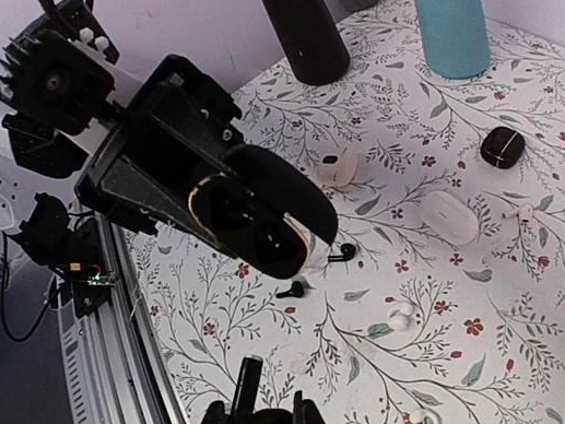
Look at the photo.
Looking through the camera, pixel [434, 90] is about 47 cm away.
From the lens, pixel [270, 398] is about 32 cm away.
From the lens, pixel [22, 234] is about 41 cm away.
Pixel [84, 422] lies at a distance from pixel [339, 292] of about 36 cm.
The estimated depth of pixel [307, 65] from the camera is 54 cm.
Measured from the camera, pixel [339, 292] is 36 cm away.
